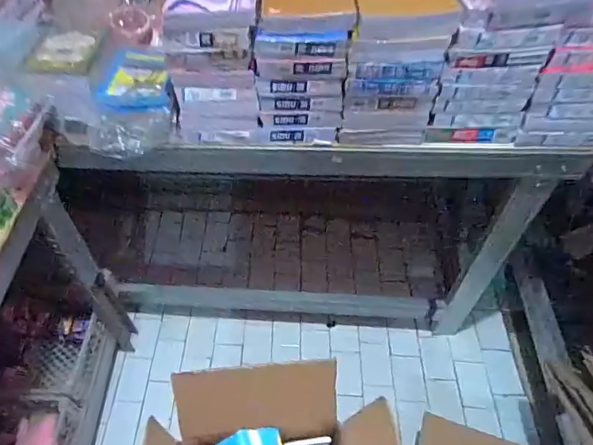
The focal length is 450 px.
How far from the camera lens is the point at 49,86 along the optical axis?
85.7 cm

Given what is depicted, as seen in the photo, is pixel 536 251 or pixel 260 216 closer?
pixel 536 251

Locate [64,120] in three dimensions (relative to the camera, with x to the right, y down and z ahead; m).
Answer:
(-0.473, -0.206, 0.884)

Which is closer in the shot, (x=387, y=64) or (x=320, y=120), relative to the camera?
(x=387, y=64)

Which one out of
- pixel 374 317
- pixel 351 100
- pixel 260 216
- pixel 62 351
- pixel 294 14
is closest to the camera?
pixel 294 14

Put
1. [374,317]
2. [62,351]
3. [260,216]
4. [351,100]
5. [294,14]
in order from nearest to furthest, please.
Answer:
[294,14] → [351,100] → [62,351] → [374,317] → [260,216]

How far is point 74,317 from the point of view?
1310mm

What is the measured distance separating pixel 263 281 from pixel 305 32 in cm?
107.1

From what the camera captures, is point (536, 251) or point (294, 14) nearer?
point (294, 14)

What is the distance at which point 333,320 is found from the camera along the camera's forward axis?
5.119ft

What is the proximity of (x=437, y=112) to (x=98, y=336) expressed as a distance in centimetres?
106.0

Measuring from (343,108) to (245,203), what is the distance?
3.055 feet

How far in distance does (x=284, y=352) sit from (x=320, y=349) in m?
0.117

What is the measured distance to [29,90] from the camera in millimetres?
843

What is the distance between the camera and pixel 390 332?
1531mm

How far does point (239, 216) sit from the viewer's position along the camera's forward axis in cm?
178.0

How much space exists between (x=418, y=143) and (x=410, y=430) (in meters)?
0.863

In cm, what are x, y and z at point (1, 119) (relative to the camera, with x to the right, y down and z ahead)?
(-54.8, -19.1, 79.2)

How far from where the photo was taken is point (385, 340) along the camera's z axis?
4.959 feet

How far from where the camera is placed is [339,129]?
0.937m

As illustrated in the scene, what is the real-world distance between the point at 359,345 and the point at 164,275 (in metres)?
0.726

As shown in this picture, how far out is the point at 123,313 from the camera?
4.584 ft

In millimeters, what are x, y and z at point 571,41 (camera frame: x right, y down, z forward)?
(453, -300, 831)
